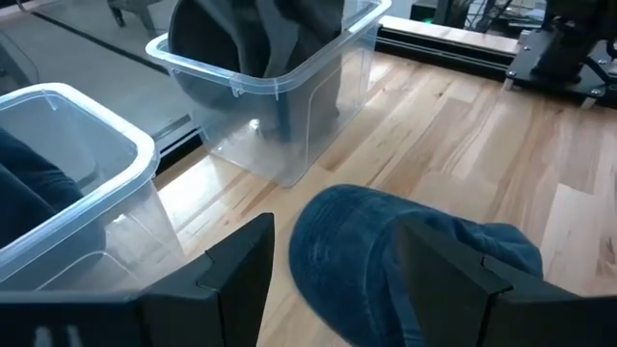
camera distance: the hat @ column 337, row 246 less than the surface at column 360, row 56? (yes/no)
Yes
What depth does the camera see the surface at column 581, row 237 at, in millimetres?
Roughly 307 millimetres
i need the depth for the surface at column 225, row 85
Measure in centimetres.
Roughly 27.3 centimetres
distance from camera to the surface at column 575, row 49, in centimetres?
Roughly 43.9 centimetres
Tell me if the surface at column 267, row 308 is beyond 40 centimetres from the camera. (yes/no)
No
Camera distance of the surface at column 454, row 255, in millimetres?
Roughly 74 millimetres
